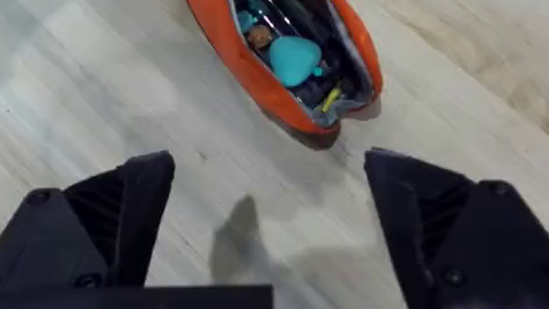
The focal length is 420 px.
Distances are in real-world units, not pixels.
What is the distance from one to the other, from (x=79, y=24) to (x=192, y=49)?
118 millimetres

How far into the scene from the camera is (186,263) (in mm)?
363

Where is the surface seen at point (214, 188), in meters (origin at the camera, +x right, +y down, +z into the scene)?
(-0.053, 0.029, 0.371)

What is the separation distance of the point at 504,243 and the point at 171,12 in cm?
36.5

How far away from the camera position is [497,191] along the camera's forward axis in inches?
5.13

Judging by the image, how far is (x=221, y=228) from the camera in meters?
0.37

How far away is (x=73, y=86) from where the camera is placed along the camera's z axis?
396mm

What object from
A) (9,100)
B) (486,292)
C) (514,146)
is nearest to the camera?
(486,292)

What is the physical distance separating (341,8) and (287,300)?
9.15 inches

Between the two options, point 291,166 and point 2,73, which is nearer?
point 291,166

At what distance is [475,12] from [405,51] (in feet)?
0.24

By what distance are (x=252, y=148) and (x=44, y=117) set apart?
0.20 metres

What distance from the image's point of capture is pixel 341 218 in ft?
1.18

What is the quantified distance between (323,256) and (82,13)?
32.4 cm

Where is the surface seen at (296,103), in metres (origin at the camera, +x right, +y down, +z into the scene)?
(0.015, -0.036, 0.298)

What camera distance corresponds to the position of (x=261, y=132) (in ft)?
1.23

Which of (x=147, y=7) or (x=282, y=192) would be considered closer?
(x=282, y=192)

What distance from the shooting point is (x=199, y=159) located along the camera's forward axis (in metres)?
0.38

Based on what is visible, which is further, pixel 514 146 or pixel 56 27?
pixel 56 27

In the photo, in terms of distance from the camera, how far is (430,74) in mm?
372

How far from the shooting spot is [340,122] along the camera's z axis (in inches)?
14.62

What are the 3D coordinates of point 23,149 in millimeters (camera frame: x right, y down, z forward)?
(-234, -4, 390)

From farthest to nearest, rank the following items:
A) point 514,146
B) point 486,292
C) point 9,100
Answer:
point 9,100 > point 514,146 > point 486,292
